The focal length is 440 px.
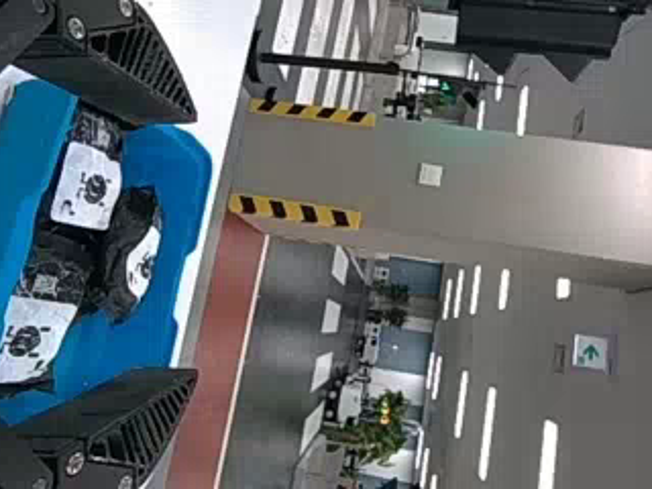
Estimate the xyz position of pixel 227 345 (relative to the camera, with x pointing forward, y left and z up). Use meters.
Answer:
(3.228, 0.702, -0.724)

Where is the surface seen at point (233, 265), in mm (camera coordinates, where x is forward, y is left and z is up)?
(3129, 637, -149)

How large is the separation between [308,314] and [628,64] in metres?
4.402

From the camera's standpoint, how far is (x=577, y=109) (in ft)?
14.734

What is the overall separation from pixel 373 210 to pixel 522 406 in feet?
12.380

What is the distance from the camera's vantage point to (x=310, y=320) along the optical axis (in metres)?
6.079

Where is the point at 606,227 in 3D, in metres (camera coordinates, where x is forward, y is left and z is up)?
(2.325, -1.545, 0.095)

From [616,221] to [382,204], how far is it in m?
1.300

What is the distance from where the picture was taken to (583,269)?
260.9 centimetres

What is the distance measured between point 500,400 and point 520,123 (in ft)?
13.462

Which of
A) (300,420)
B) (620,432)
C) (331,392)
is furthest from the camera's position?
(331,392)

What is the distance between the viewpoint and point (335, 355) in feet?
29.977

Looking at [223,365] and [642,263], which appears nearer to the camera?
[642,263]

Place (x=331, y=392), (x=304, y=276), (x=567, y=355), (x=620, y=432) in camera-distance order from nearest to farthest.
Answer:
(x=620, y=432)
(x=567, y=355)
(x=304, y=276)
(x=331, y=392)

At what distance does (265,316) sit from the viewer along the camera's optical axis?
3939mm

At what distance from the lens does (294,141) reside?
8.922 ft

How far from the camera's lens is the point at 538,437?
14.181 ft

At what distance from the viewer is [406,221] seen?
2505 mm

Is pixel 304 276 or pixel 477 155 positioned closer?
pixel 477 155

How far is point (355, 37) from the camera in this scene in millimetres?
5844

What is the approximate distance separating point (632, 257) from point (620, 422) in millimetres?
1337

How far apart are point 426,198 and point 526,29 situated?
978 mm

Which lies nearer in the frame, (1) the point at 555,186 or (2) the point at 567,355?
(1) the point at 555,186
